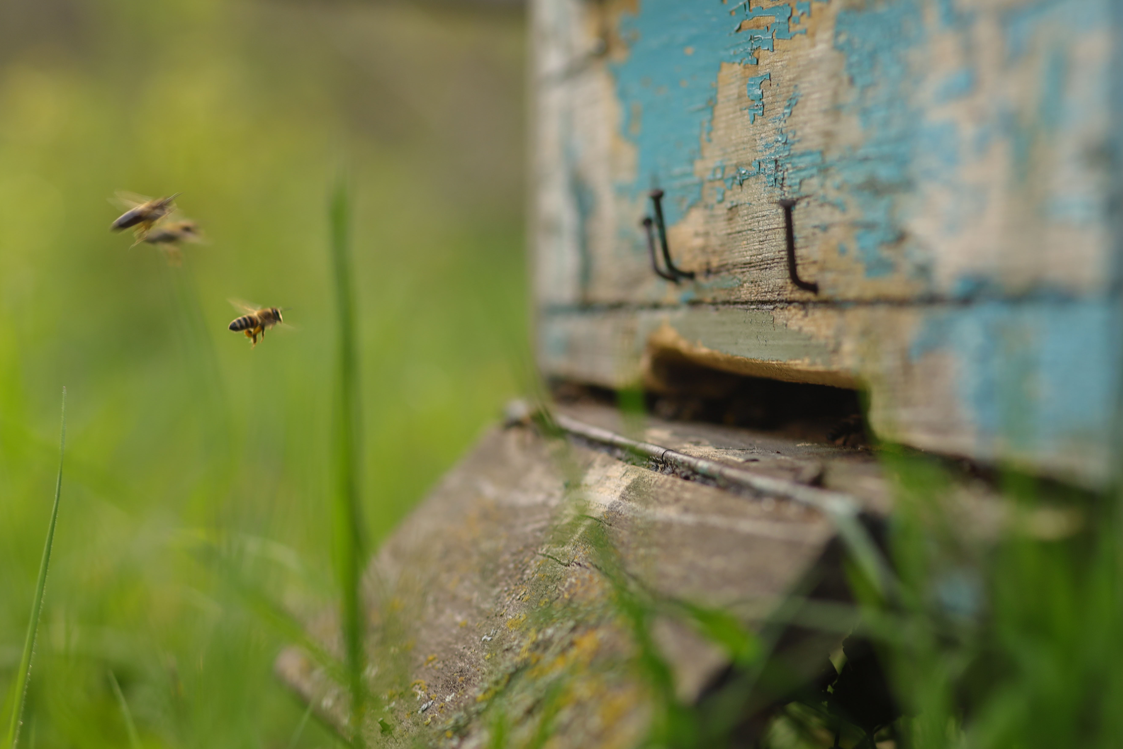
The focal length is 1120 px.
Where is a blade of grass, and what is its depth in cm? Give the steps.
Pixel: (350, 455)
Edges: (341, 177), (358, 742)
Span in pixels = √((358 - 341)² + (742 - 177)²) = 565 px
Actual span ≈ 15.6 cm
Distance from the camera = focal length × actual span / span in pixels = 1120 × 15.6 / 565 = 30.9 cm
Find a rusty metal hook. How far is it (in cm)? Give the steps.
Pixel: (793, 247)
Edges: (783, 199), (802, 290)
Span in pixels = √((802 - 783)² + (290 - 199)²) = 93 px
Actual span ≈ 2.6 cm
Distance from the camera = focal length × actual span / span in pixels = 1120 × 2.6 / 93 = 31.3 cm
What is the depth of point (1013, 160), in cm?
27.5
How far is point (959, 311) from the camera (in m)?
0.290
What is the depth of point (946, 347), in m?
0.293
